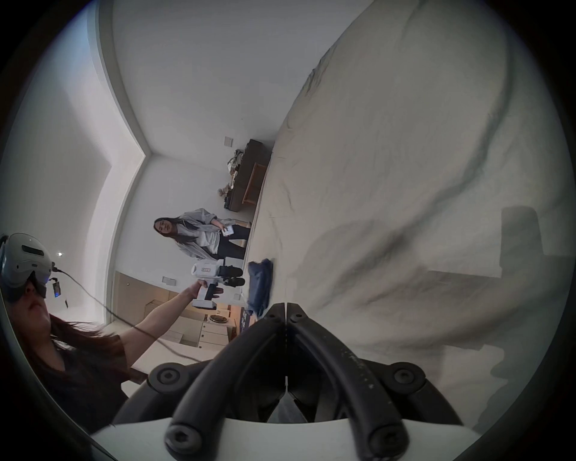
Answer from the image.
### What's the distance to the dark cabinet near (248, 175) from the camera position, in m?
1.621 m

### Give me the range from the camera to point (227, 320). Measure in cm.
375.5 cm

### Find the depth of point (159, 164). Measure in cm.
209.6 cm

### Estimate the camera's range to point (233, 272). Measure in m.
0.598 m

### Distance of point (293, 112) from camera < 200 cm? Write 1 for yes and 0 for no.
1

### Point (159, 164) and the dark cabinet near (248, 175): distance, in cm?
180.9 cm

